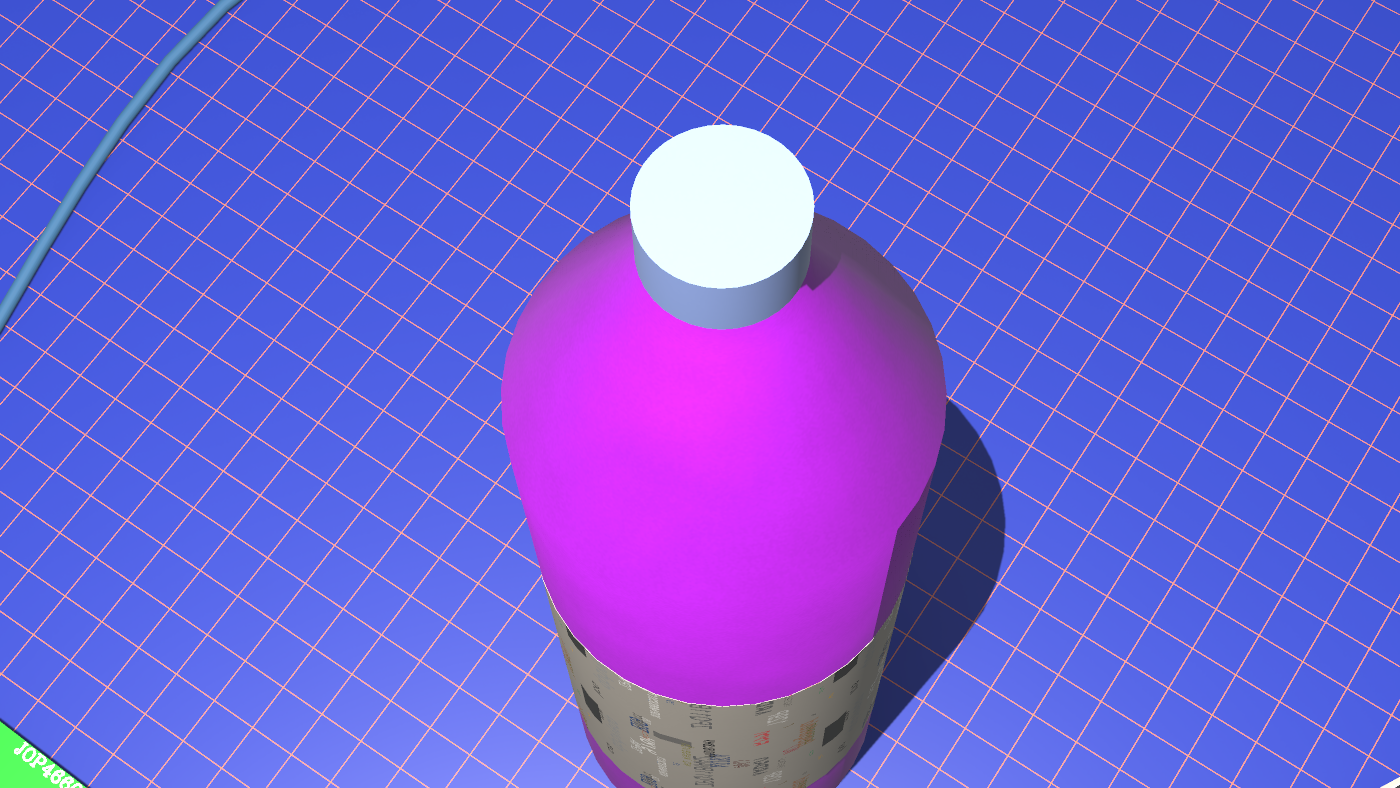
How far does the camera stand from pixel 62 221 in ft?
2.250

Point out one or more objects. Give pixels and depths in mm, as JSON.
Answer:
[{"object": "bottle", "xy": [724, 469], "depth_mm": 372}]

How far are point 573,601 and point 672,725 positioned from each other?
6.5 centimetres

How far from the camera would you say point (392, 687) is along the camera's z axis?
2.059 ft

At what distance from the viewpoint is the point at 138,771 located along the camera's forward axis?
24.36 inches

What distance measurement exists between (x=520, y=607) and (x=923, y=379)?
26.4cm

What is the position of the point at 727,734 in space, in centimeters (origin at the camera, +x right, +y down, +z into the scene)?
(0.6, 8.0, 49.1)

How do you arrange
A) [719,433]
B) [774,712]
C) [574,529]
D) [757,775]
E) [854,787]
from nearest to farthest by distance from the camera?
[719,433] → [574,529] → [774,712] → [757,775] → [854,787]

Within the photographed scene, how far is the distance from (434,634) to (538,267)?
0.417 ft

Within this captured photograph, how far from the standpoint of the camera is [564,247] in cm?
68.4

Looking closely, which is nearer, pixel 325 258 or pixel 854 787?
pixel 854 787

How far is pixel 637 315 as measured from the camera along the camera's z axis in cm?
36.1

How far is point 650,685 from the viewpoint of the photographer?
462mm

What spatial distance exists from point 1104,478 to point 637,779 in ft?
0.597

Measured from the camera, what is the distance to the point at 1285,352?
0.666 metres

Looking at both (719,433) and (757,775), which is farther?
(757,775)

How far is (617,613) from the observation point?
0.419 metres

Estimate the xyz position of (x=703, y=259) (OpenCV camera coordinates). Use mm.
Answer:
(1, -22, 335)
